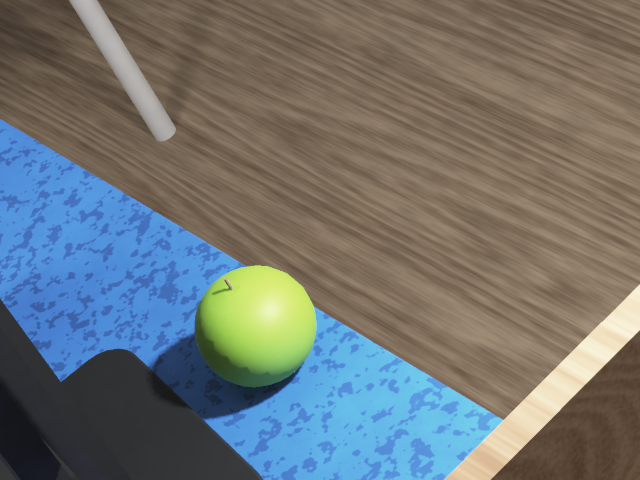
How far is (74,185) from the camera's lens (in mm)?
1804

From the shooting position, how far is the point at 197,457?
1530mm

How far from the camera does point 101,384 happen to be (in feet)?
5.306

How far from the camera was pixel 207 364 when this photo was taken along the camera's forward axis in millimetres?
1552

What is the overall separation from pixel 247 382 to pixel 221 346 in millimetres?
32

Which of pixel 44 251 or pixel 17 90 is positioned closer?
pixel 44 251

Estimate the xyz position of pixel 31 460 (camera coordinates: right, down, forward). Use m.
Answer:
(-0.176, 0.134, 1.477)

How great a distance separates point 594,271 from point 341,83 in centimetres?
51.9

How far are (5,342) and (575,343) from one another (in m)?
1.307

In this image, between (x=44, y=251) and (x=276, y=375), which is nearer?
(x=276, y=375)

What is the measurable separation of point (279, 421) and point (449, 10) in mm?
1421

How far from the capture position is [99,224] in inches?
69.21

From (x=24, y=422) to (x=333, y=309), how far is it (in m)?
1.161

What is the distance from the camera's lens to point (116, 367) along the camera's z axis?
1.623 m

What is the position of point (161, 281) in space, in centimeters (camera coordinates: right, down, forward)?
(-11.0, 2.9, 168.3)

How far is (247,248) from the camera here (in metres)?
2.737

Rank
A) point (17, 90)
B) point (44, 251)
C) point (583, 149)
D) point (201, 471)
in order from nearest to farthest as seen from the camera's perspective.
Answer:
point (201, 471), point (44, 251), point (583, 149), point (17, 90)

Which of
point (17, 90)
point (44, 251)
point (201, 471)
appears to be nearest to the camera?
point (201, 471)

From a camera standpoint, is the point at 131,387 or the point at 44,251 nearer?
the point at 131,387

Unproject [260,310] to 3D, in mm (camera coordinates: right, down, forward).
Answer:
(-37, 44, 1517)

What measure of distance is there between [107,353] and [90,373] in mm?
18

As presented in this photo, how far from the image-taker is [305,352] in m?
1.538

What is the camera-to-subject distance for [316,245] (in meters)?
2.692
